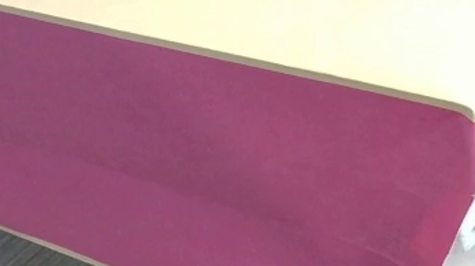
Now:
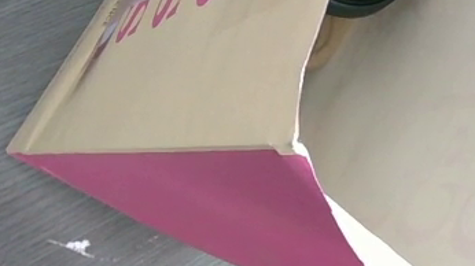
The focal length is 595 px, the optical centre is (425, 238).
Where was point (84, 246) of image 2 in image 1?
out of view
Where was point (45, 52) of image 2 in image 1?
out of view
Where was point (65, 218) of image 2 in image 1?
out of view
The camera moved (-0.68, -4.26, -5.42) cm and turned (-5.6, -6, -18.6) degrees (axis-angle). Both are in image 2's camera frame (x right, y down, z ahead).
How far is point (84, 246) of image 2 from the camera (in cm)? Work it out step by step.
Same point in image 1: out of view, so can't triangulate
Depth ≈ 32.8 cm
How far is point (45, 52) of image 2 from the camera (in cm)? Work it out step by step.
Same point in image 1: out of view, so can't triangulate
Depth ≈ 31.3 cm
